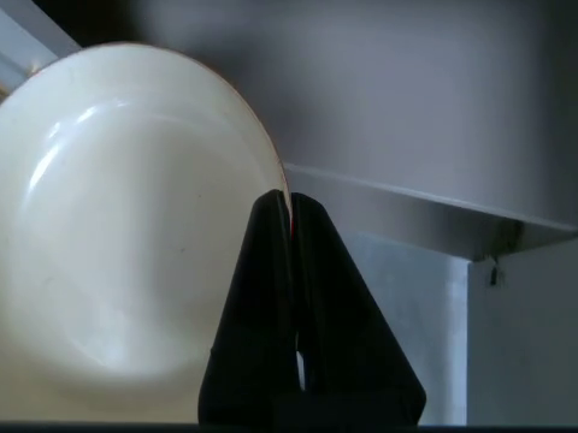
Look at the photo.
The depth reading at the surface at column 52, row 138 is 18.2cm.
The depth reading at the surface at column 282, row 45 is 42.3cm.
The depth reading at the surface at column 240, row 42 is 42.6cm.
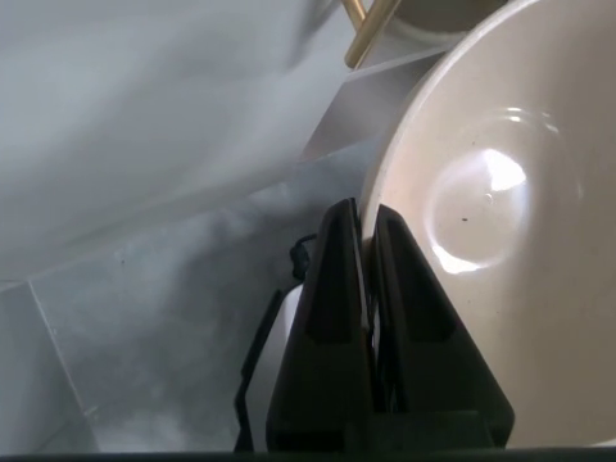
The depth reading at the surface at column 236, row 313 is 79.0cm.
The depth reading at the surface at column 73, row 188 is 35.5cm.
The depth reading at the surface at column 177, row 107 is 29.0cm.
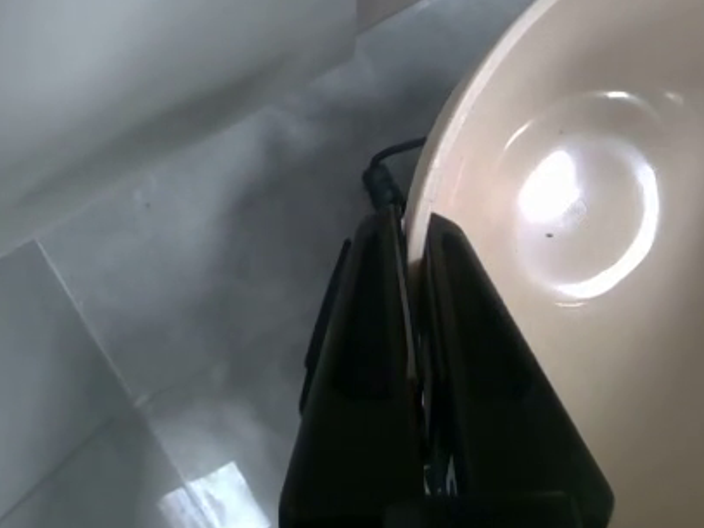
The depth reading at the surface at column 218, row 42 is 37.0cm.
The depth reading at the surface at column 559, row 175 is 16.5cm.
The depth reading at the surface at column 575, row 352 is 17.2cm.
